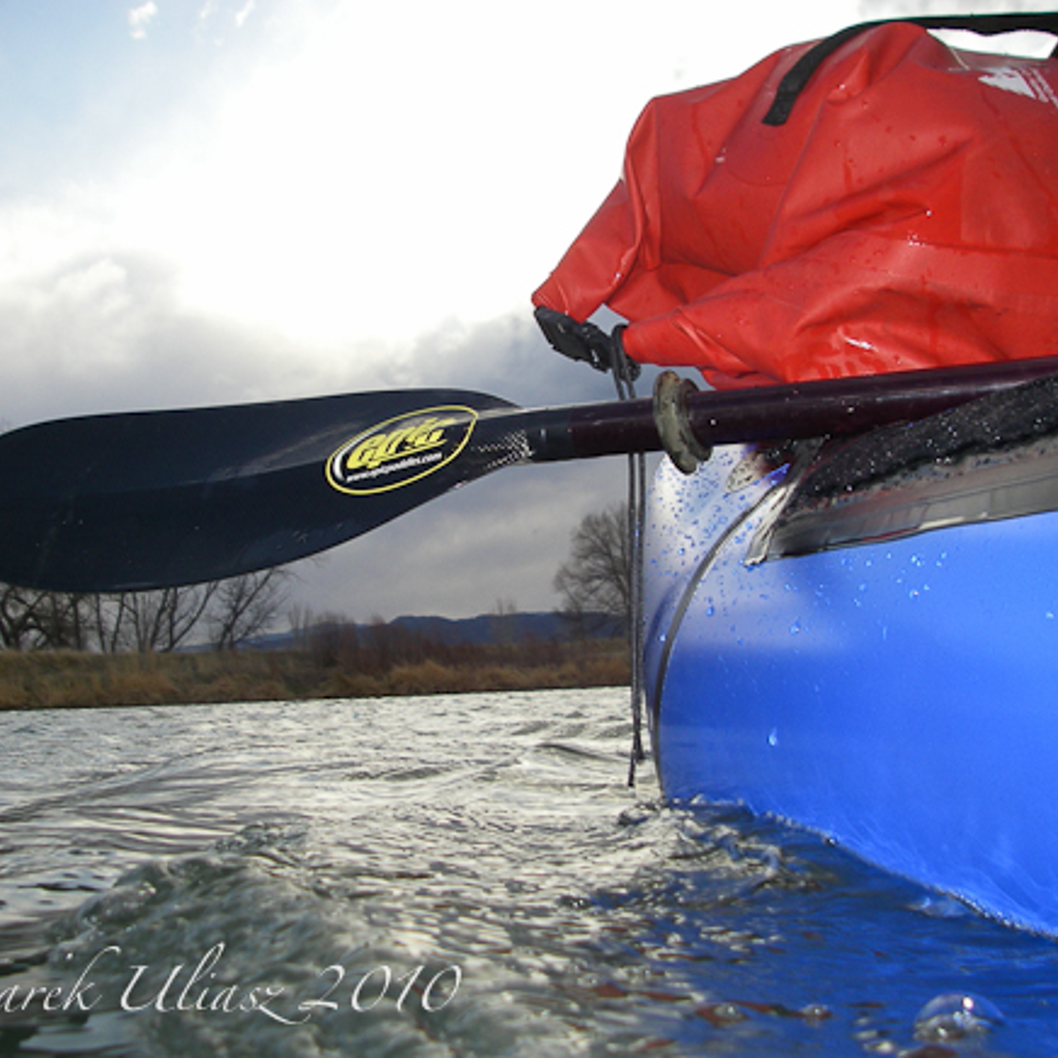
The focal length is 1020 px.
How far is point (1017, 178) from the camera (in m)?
0.626
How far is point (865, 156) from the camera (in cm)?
65.2
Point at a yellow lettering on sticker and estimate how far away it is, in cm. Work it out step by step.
Pixel: (396, 445)
Endpoints: (348, 462), (447, 423)
Apparent span = √((447 - 348)² + (462 - 423)²) = 106 px
Physical span ≈ 8.4 cm
Depth = focal length × physical span / apparent span = 1020 × 8.4 / 106 = 80.8 cm
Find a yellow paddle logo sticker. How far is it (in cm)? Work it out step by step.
Pixel: (401, 450)
Endpoints: (331, 481), (476, 416)
Apparent span = √((476 - 331)² + (481 - 416)²) = 159 px
Physical span ≈ 12.5 cm
Depth = focal length × physical span / apparent span = 1020 × 12.5 / 159 = 80.2 cm
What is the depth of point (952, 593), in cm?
49.7
